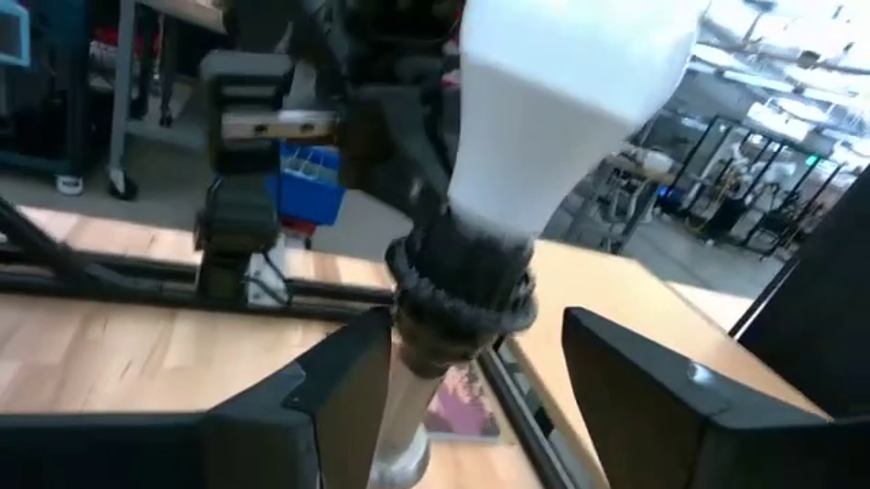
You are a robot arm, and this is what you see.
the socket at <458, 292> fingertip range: 0.026 m.
